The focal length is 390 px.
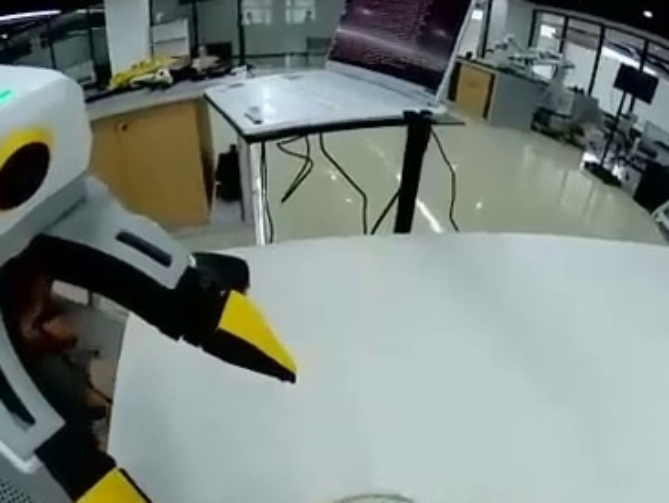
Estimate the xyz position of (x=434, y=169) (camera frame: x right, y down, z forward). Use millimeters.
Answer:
(710, -618, 2689)

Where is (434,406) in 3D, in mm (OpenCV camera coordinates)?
(83, 123, 287)

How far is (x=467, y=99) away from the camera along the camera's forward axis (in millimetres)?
4388

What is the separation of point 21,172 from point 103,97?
1.977 metres

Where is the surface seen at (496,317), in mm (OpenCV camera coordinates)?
(174, 63, 383)

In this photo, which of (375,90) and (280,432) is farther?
(375,90)

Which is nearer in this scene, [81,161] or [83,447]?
[83,447]

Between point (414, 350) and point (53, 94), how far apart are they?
326mm

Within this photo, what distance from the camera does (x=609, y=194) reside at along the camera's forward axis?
3015 mm

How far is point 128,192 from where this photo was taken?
1575mm

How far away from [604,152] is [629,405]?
451.5cm

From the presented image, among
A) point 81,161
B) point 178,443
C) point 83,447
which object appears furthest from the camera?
point 178,443

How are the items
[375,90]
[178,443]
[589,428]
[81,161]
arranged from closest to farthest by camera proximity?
[81,161] < [178,443] < [589,428] < [375,90]

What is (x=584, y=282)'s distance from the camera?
46.1 cm

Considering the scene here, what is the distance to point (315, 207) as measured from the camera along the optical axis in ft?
6.891

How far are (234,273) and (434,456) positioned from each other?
10.08 inches

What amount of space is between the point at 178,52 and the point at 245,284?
5827 millimetres

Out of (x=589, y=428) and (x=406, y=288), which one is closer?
(x=589, y=428)

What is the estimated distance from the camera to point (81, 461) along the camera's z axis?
0.092 meters

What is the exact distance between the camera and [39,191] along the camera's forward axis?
98 mm

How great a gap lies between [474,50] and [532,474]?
6095 millimetres

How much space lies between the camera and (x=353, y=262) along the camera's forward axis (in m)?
0.440

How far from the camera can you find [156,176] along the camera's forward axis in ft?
5.171
